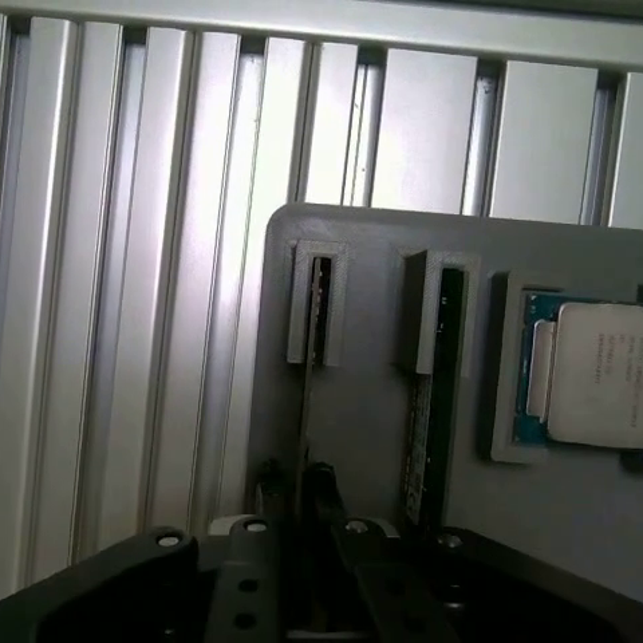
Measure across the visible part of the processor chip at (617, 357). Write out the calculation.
Physical span ≈ 4.2 cm
Endpoints: (609, 446), (622, 304)
Span in the image = √((622 − 609)² + (446 − 304)²) = 143 px
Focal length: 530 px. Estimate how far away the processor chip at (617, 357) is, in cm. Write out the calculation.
Depth = focal length × physical span / span in the image = 530 × 4.2 / 143 = 15.6 cm
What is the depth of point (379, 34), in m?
0.173
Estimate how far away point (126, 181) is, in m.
0.177
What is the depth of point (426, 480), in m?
0.153
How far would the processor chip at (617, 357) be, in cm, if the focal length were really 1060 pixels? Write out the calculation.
Depth = focal length × physical span / span in the image = 1060 × 4.2 / 143 = 31.1 cm
